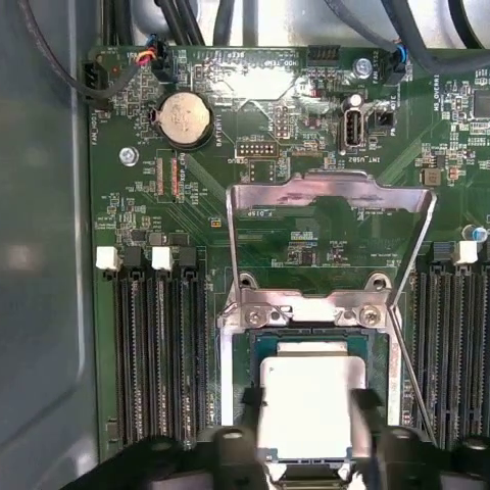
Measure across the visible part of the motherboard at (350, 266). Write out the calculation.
Real size ≈ 17.2 cm
Opposite edges: (340, 459), (363, 48)
Size in pixels = √((363 - 340)² + (459 - 48)²) = 412 px
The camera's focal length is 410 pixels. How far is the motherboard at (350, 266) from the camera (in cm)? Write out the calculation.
Depth = focal length × real size / size in pixels = 410 × 17.2 / 412 = 17.1 cm
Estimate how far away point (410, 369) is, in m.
0.172
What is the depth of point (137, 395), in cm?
17.1
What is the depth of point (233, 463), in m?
0.096
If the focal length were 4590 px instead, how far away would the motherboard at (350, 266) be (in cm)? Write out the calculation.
Depth = focal length × real size / size in pixels = 4590 × 17.2 / 412 = 191.6 cm
